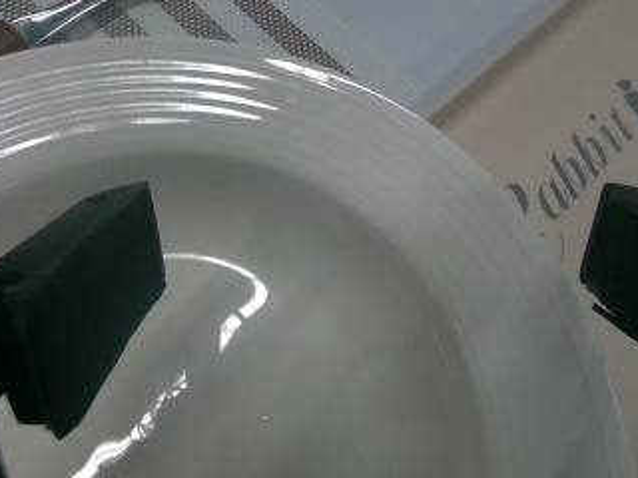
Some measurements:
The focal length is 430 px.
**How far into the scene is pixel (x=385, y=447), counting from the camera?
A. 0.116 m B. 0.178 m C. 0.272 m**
A

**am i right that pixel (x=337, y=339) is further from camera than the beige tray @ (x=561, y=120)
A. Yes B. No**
B

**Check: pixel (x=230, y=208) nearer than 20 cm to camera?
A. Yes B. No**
A

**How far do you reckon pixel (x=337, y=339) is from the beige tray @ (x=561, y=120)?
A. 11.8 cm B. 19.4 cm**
A

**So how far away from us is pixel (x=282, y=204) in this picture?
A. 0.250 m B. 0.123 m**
B

